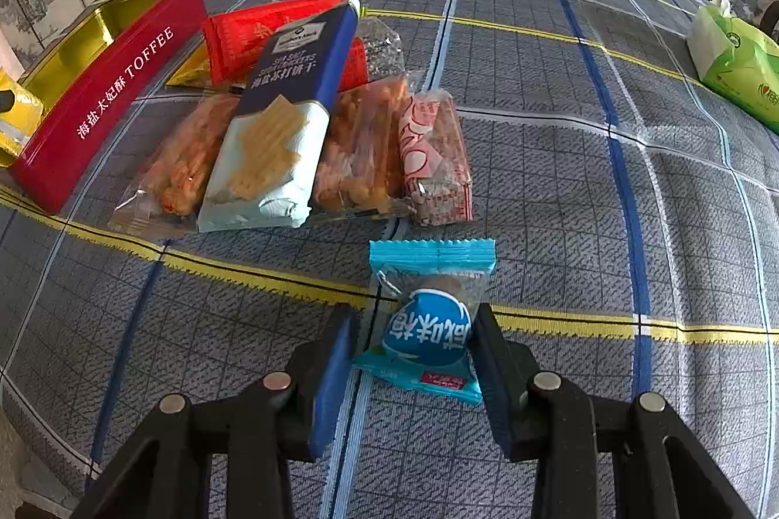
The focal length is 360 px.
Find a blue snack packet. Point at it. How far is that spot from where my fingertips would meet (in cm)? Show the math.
Where the fingertips would meet: pixel (413, 316), depth ≈ 12.9 cm
Blue snack packet: pixel (438, 281), depth ≈ 11.4 cm
Ahead = object depth − fingertip depth = 11.4 − 12.9 = -1.5 cm
Right of the fingertips ≈ 0.8 cm
Down from the fingertips ≈ -1.6 cm
Straight-line distance = √(ahead² + right² + down²) = √((-1.5)² + 0.8² + (-1.6)²) = 2.3 cm
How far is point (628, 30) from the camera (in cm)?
25.8
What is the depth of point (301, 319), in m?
0.126
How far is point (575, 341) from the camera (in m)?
0.120
